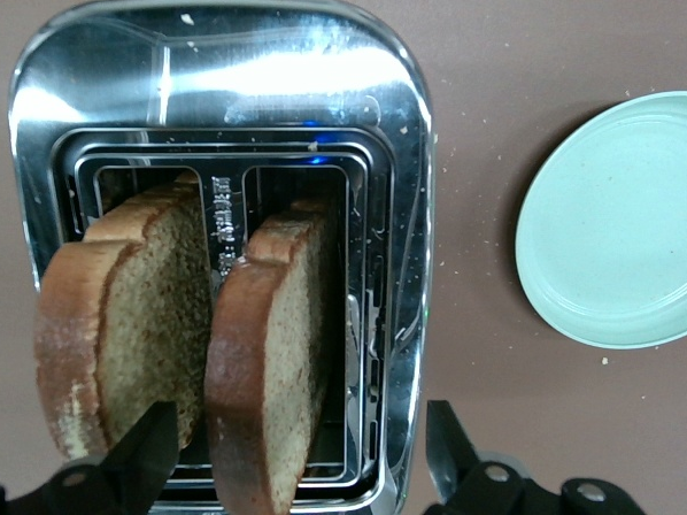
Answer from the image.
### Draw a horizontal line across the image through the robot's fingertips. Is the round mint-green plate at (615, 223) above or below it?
above

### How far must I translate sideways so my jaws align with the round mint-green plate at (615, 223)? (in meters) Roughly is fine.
0.23 m right

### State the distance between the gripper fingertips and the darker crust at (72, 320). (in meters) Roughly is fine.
0.08 m

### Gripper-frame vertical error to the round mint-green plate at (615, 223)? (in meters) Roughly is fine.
0.06 m up

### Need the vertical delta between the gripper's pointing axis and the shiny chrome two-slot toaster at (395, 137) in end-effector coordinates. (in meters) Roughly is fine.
0.10 m up

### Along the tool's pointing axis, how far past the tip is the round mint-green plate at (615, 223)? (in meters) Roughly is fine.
0.19 m

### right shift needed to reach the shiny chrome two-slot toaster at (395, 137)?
yes

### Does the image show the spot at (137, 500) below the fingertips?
yes

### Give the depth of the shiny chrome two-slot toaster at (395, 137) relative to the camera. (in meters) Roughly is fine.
0.15 m

